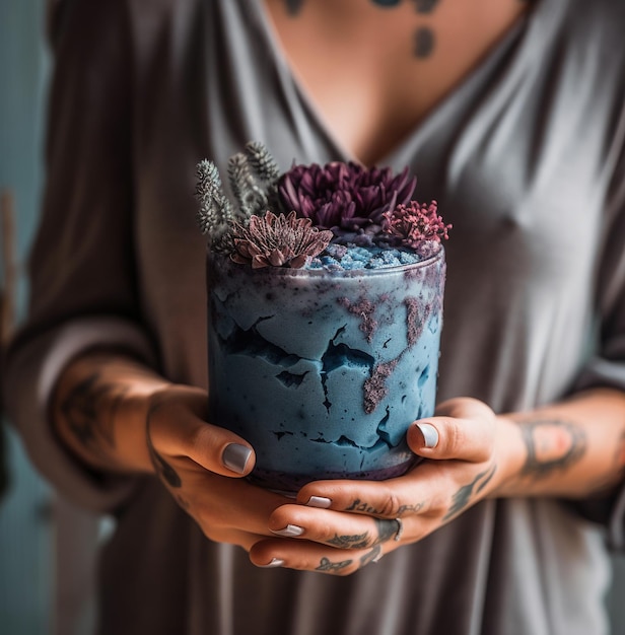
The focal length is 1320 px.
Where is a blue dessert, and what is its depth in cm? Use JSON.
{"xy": [321, 315], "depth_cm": 55.5}
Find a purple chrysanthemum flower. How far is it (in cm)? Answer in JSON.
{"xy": [344, 194], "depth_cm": 58.1}
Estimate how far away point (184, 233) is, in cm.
70.9
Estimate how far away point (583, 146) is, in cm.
72.6
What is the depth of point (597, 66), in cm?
73.0
